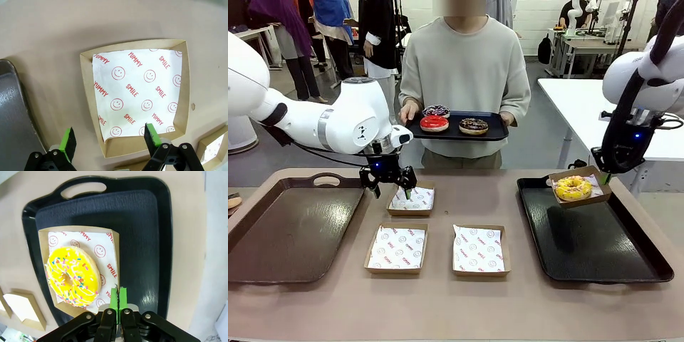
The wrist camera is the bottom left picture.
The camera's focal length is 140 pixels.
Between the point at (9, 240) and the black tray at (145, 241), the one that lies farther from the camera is the point at (9, 240).
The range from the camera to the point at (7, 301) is 13 inches.
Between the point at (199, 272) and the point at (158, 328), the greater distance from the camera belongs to the point at (199, 272).
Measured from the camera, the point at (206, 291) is 42 inches away.
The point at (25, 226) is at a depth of 9 inches.
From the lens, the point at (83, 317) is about 4 inches away.
